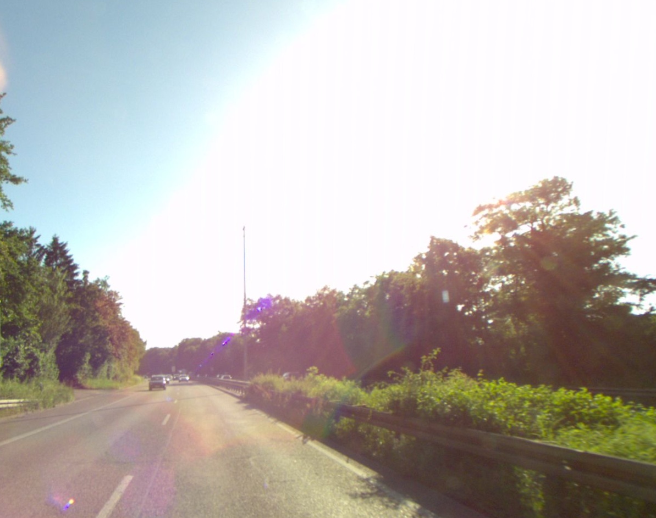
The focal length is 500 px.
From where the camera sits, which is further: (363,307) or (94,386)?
(363,307)

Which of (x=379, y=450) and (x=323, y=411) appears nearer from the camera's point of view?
(x=379, y=450)

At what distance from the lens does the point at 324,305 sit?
74533 millimetres

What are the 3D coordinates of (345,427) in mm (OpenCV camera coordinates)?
(411, 3966, 11922)

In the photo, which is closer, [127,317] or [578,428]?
[578,428]

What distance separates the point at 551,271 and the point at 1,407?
2845cm

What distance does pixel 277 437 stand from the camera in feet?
39.7

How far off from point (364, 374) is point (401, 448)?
52.4m

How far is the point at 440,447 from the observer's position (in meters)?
7.24

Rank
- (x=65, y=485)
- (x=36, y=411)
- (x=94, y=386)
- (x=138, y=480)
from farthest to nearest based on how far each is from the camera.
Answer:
(x=94, y=386) > (x=36, y=411) > (x=138, y=480) > (x=65, y=485)

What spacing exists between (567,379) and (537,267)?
6536 millimetres

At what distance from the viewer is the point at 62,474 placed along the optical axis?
7.18m

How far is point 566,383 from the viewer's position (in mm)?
31084

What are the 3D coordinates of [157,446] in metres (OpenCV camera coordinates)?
(-3.80, 4.15, 10.32)

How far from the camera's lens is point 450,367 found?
138 feet

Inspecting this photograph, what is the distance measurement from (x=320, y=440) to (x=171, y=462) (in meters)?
3.89

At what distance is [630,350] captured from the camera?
28.3m

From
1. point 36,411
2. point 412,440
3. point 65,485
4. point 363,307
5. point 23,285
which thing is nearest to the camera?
point 65,485

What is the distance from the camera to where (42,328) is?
34.3m

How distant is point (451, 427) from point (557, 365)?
28170mm

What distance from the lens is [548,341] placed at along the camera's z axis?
112 feet

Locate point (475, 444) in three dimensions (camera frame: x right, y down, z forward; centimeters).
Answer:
(179, 234, 664)

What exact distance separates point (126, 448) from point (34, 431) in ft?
18.8
